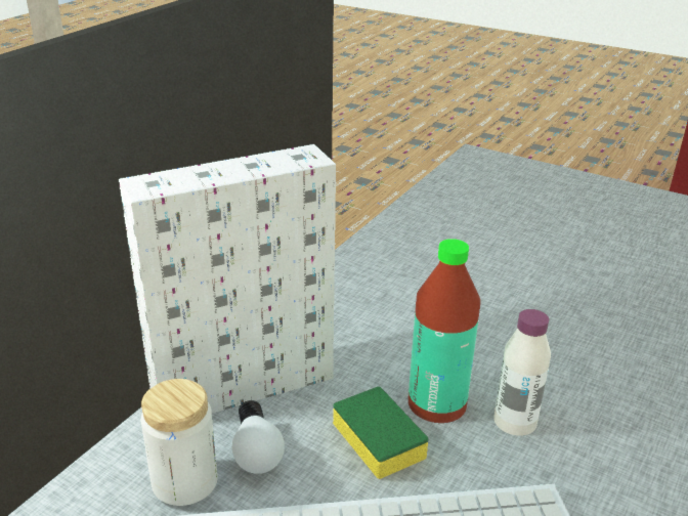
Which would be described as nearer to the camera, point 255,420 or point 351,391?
point 255,420

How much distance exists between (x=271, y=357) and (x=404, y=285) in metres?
0.30

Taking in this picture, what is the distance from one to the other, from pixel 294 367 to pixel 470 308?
0.725 feet

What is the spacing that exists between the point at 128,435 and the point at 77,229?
1.357 ft

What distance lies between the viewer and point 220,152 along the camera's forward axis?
4.540ft

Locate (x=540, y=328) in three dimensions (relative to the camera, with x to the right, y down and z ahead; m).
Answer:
(0.197, 0.071, 0.790)

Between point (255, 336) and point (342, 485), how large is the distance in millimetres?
183

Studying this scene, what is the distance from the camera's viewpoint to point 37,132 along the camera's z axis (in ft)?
3.36

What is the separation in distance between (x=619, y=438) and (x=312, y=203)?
42.1 centimetres

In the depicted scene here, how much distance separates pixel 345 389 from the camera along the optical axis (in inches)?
35.92

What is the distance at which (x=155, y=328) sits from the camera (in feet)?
2.56

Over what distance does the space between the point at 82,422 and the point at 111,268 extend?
10.56 inches

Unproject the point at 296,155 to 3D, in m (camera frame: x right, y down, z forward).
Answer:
(-0.049, -0.106, 0.796)

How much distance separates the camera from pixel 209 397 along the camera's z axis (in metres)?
0.86

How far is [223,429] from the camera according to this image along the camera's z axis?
0.85 metres

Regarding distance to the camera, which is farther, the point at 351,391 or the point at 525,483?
the point at 351,391

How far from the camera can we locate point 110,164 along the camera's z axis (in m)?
1.16

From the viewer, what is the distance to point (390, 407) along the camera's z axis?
0.84 m

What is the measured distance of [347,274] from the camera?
44.25 inches

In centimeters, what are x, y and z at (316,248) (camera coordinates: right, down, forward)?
(-2.9, -1.0, 82.2)
